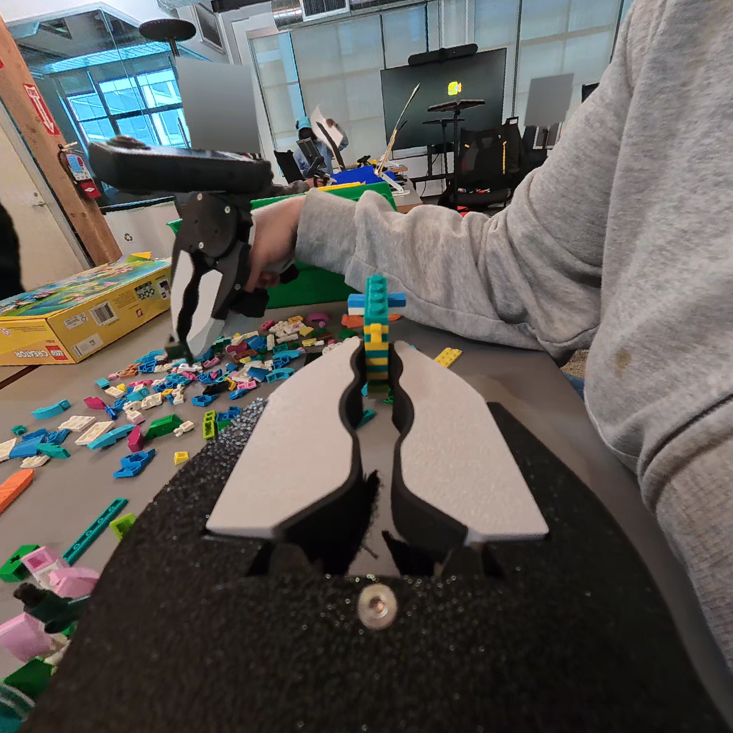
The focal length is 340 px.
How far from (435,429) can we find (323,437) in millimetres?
28

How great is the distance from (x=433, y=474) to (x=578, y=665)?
36 mm

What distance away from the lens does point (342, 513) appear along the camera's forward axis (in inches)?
2.78

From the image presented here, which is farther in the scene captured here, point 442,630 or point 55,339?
point 55,339

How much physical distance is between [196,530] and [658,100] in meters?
0.294

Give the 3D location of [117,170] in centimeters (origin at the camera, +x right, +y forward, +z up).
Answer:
(-15.8, 22.2, 12.4)

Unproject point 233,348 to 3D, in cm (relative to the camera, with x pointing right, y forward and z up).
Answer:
(-14.6, 38.1, 1.9)

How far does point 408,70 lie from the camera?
435.3cm

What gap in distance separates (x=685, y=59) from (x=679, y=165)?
52 mm

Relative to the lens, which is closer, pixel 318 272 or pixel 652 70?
pixel 652 70

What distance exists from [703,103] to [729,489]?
19.1 cm

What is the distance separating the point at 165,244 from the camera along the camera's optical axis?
400.9 cm

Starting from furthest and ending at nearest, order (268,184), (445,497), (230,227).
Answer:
(268,184) > (230,227) > (445,497)

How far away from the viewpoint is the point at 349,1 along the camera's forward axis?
15.006 feet

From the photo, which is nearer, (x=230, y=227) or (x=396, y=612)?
(x=396, y=612)

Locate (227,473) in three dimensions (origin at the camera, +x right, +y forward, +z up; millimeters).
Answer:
(-30, 75, -23)

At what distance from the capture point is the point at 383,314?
119mm

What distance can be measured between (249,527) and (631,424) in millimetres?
185

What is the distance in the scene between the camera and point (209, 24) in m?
4.744

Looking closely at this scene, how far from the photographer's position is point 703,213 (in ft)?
0.551

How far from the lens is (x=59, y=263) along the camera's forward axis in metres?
4.046

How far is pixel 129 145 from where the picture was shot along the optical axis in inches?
9.02

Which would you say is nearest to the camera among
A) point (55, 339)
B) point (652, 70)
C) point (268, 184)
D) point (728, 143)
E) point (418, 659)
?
point (418, 659)
